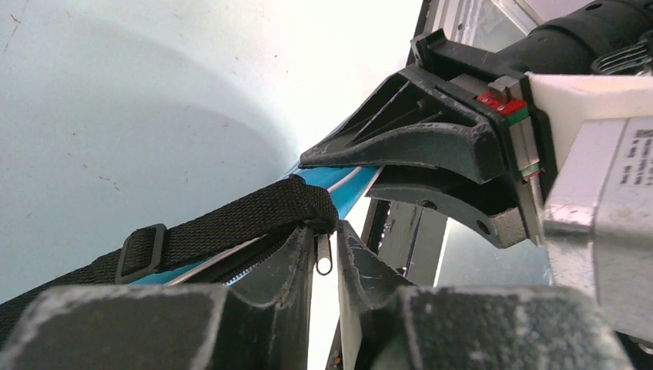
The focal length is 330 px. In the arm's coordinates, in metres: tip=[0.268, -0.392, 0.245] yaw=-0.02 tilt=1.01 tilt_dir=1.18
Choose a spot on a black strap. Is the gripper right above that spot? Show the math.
Black strap: pixel (289, 203)
Going straight down, the gripper lands at: (219, 208)
Error right in the image ≈ -0.017 m (as if seen from straight overhead; perspective puts the point's pixel right of the landing spot)
Error up in the image ≈ 0.010 m
Image right, in the arm's axes = (cos(yaw), sin(yaw)) = (cos(-0.02), sin(-0.02)) = (1.000, -0.020)
Image up, in the arm's axes = (-sin(yaw), cos(yaw)) = (0.020, 1.000)
Move = error right · image right + error up · image up = -0.017 · (1.000, -0.020) + 0.010 · (0.020, 1.000) = (-0.017, 0.010) m
New position = tip + move = (0.268, -0.392) + (-0.017, 0.010) = (0.251, -0.382) m
Length of the move = √((-0.017)² + 0.010²) = 0.01972 m
Lined up (within 0.02 m)? 0.01972 < 0.02, so yes
